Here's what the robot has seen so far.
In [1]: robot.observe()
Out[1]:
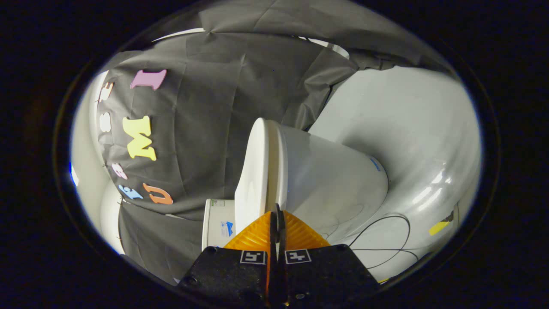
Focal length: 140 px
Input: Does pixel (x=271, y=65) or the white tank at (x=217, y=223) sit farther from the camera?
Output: Pixel (x=271, y=65) is the farther one.
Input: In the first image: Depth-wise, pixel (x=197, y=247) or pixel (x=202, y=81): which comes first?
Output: That would be pixel (x=202, y=81).
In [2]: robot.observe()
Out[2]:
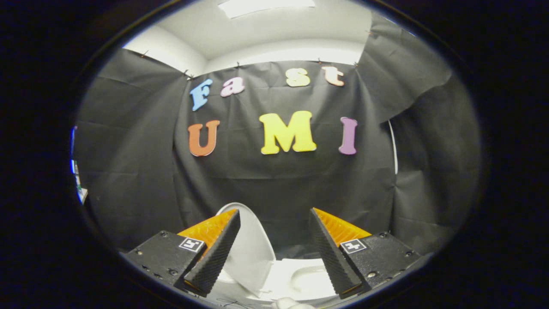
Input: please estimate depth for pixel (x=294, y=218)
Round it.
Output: Roughly 0.95 m.
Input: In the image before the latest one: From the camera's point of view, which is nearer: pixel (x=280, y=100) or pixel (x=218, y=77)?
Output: Pixel (x=218, y=77), it seems.
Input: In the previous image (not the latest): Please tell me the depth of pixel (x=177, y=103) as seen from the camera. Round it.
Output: That's 0.64 m.
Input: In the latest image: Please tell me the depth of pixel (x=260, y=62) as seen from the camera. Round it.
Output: It's about 1.06 m away.
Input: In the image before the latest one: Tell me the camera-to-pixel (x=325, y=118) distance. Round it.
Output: Looks like 0.82 m.
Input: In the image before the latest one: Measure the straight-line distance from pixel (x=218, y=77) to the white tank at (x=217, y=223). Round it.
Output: Looks like 0.89 m.
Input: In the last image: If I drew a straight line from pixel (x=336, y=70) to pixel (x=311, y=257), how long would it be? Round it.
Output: approx 1.93 m
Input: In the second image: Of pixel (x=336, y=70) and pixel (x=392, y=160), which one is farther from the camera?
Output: Pixel (x=336, y=70) lies farther out.
